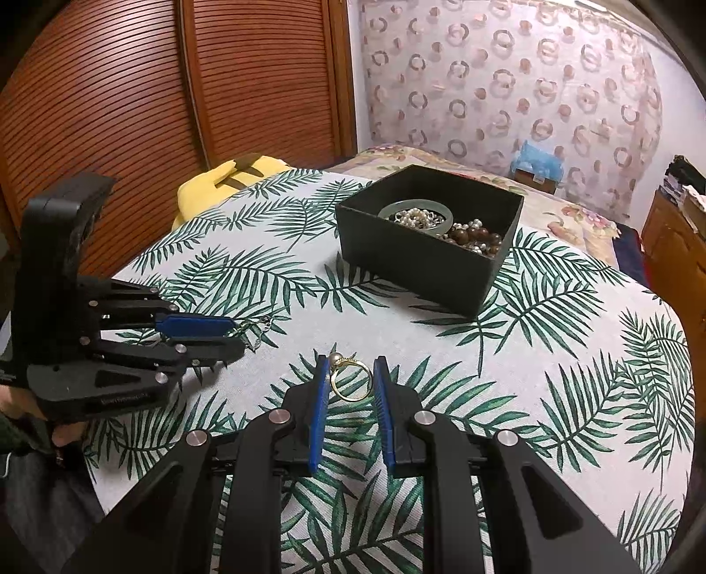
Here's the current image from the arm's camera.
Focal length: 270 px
Quick one: depth of pixel <324, 142> in centimetres? 118.0 cm.
Camera distance of pixel <319, 478> in centimetres? 12.1 cm.
Compared to pixel <456, 436>, how much farther from the lens is pixel <557, 169> in centimetres? 122.3 cm.
If I'm looking through this camera, how far away is pixel <303, 332> in centimetres? 19.3 cm.
